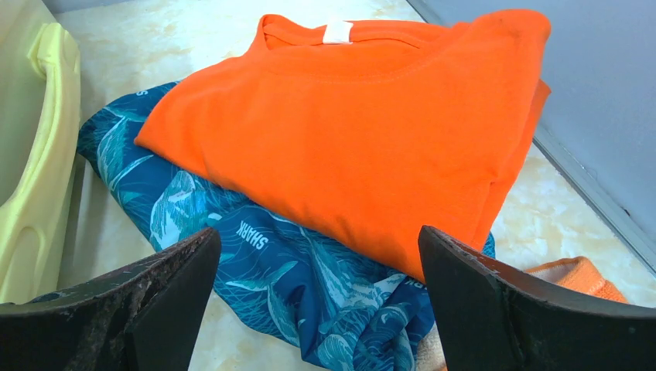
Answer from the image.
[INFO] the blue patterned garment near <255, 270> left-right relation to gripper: Left
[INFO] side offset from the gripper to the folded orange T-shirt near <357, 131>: Right: 22mm
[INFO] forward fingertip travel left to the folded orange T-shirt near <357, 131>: 80mm
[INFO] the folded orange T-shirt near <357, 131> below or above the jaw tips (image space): Above
